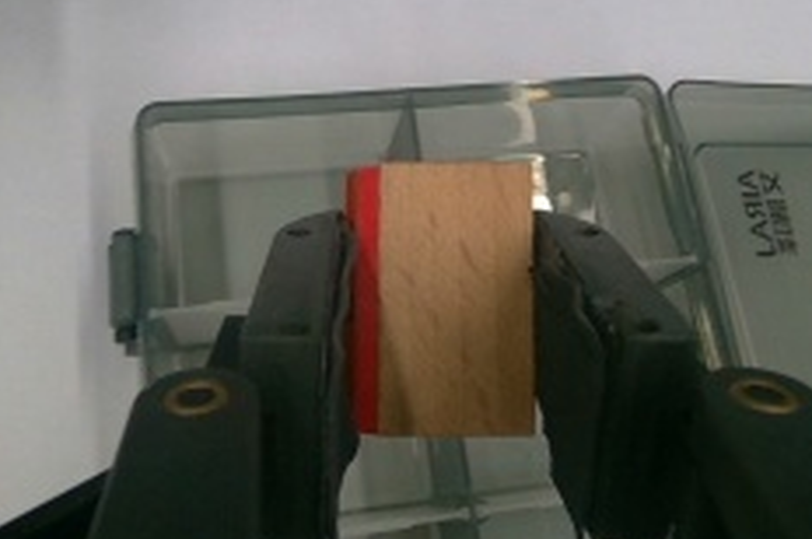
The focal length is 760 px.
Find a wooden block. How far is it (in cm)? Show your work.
Pixel: (449, 295)
Edge pixels: (441, 162), (441, 435)
Apparent span = 435 − 162 = 273 px
Physical span ≈ 3.0 cm
Depth = focal length × physical span / apparent span = 760 × 3.0 / 273 = 8.4 cm
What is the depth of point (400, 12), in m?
0.24
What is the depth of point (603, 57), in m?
0.24
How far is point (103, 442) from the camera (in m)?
0.19
